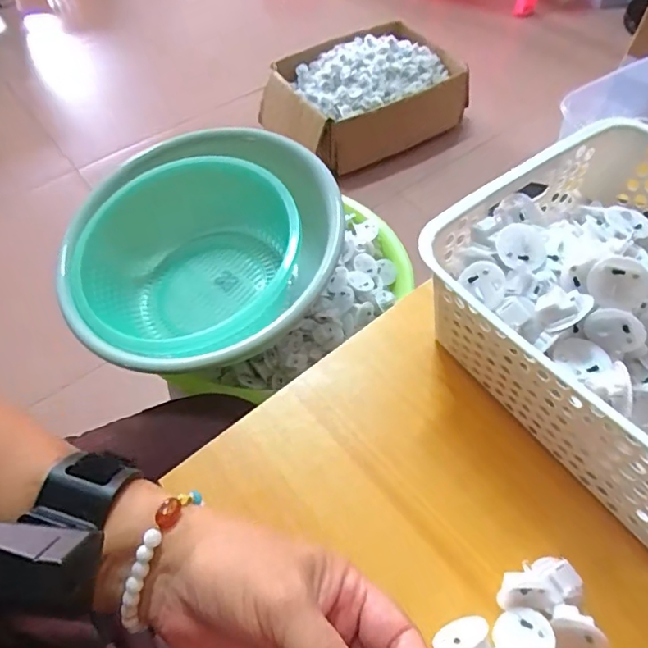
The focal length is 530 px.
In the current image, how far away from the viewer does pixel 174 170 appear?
596 millimetres

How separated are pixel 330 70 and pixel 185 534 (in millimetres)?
1389

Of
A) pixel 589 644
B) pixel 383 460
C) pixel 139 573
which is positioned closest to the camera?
pixel 139 573

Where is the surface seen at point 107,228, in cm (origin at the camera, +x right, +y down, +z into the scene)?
(-24.9, -11.0, 60.9)

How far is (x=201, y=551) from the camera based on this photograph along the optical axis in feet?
0.780

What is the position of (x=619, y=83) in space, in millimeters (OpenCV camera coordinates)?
(708, -576, 1270)

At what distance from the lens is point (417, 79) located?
4.667 feet

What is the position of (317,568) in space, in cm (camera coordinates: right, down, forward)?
(-0.3, 11.4, 24.7)

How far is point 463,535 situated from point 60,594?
0.807 ft

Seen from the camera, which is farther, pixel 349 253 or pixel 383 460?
pixel 349 253

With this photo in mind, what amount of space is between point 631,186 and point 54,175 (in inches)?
51.29

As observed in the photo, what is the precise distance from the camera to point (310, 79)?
138.9cm

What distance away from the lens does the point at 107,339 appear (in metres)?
0.497

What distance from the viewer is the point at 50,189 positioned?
1310 millimetres

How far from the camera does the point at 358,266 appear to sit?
64.1 centimetres

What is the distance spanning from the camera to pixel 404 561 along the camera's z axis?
34.5cm

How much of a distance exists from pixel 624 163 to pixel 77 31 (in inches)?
69.27

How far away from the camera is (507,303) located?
32.5 centimetres

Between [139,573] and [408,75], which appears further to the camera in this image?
[408,75]

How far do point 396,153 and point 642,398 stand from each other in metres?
1.193

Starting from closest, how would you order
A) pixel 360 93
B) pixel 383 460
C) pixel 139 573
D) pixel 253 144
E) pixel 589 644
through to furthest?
pixel 139 573 < pixel 589 644 < pixel 383 460 < pixel 253 144 < pixel 360 93

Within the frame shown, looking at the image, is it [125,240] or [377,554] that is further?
[125,240]

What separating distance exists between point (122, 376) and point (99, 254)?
0.479 meters
